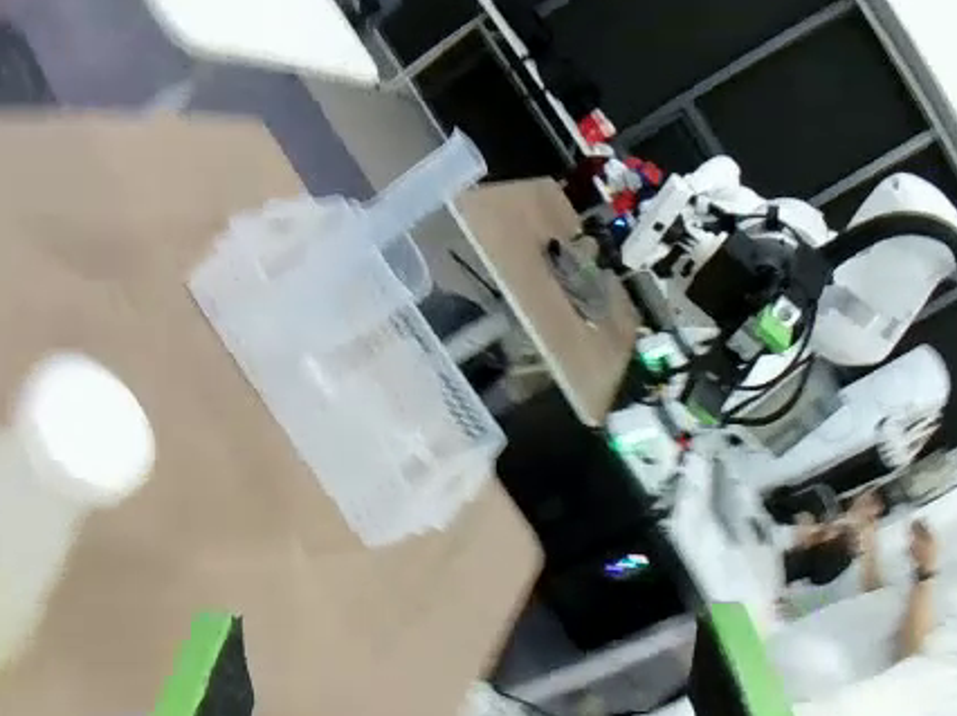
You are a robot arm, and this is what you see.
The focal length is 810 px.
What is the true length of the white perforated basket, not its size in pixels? Approx. 11.8 inches.
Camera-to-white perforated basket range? Approx. 24.1 inches.
